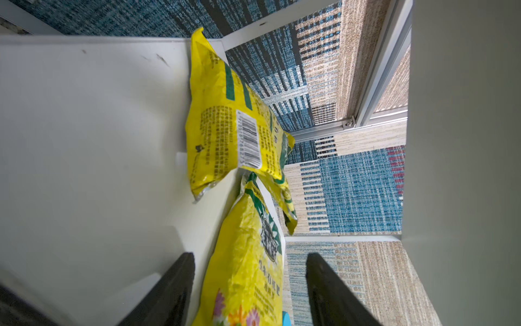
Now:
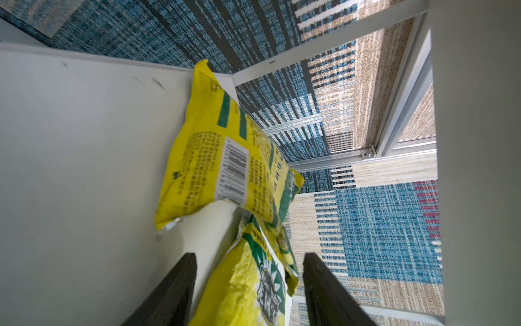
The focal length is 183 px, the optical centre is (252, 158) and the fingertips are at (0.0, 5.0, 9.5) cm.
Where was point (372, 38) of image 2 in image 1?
[356, 10]
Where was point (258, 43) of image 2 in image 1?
[251, 14]
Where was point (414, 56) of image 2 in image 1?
[392, 27]
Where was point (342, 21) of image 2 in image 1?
out of view
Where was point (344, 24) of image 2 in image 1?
out of view
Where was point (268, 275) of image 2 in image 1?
[267, 224]
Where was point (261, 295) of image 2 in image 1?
[264, 239]
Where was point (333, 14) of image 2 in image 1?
out of view
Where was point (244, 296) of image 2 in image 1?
[252, 236]
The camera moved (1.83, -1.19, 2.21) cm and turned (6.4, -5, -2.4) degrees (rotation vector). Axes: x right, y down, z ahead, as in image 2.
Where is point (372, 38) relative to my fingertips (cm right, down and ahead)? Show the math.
Match in image 1: (356, 10)
Lens distortion: small
Corrected for the turn = (356, 10) rotated by (-6.4, 5, 2.4) degrees = (374, 39)
Parallax in x = 374 - 372 = 2 px, too small to triangulate
Depth by eye ≈ 22.1 cm
Right of the camera ≈ 14.8 cm
Down from the camera ≈ -13.6 cm
Offset = (right, down, depth) - fingertips = (14.8, -13.6, 22.1) - (0.0, 5.0, 9.5) = (14.8, -18.6, 12.6) cm
If I closed now, would that point be between the fingertips? no
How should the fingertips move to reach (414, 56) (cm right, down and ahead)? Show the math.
Match in image 1: (392, 27)
Lens distortion: small
Corrected for the turn = (392, 27) rotated by (-6.4, 5, 2.4) degrees = (413, 54)
Parallax in y = 54 - 56 = -2 px, too small to triangulate
Depth by eye ≈ 20.4 cm
Right of the camera ≈ 18.3 cm
Down from the camera ≈ -10.7 cm
Offset = (right, down, depth) - fingertips = (18.3, -10.7, 20.4) - (0.0, 5.0, 9.5) = (18.3, -15.7, 10.9) cm
If I closed now, would that point be between the fingertips? no
